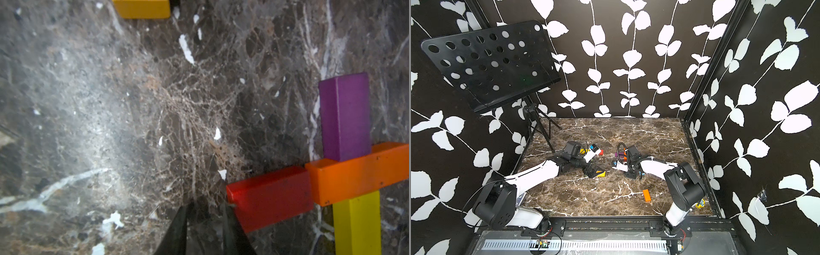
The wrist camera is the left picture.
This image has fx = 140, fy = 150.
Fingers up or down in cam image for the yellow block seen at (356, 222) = down
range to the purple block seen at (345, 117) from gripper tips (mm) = 122
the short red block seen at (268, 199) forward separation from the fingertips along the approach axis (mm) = 7
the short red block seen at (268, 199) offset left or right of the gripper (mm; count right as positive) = +45
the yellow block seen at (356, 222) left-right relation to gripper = right
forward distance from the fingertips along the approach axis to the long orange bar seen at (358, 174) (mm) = 24
